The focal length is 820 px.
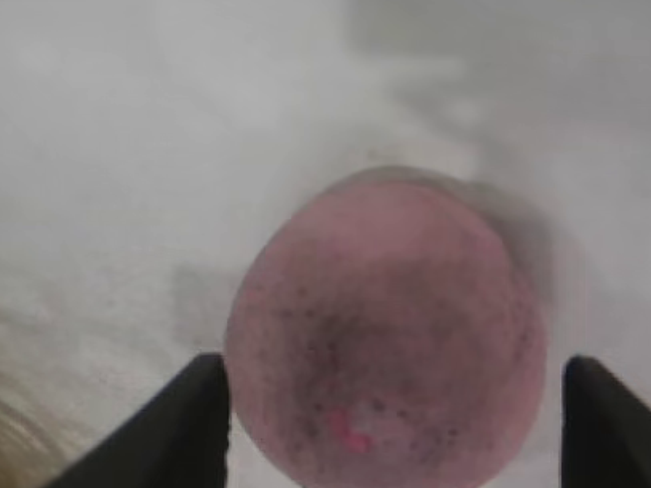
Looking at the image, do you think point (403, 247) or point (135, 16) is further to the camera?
point (135, 16)

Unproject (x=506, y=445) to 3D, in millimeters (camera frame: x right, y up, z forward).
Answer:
(32, -36, 145)

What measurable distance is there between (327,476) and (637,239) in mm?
74

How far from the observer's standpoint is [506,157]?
16.1 centimetres

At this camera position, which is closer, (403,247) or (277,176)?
(403,247)

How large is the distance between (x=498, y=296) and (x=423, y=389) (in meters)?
0.022

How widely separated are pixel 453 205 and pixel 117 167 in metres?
0.076

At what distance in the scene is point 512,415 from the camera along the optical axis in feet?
0.473

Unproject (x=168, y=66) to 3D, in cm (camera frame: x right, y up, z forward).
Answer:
(-3.3, 3.8, 17.8)

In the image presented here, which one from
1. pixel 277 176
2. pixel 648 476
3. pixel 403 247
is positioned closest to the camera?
pixel 648 476

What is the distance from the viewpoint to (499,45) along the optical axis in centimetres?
15.7

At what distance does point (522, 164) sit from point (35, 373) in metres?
0.123

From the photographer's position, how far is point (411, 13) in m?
0.161

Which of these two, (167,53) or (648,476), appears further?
(167,53)

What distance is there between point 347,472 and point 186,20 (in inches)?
3.86

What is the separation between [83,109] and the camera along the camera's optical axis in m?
0.186

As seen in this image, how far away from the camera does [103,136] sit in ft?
0.609

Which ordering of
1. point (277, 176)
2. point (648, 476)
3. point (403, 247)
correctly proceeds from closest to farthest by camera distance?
point (648, 476), point (403, 247), point (277, 176)

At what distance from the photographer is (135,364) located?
0.194 metres

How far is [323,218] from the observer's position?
0.154 metres

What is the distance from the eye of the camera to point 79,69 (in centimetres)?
18.4

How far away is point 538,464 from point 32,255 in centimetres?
12.2

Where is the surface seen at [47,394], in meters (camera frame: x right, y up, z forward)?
(-0.065, -0.035, 0.202)
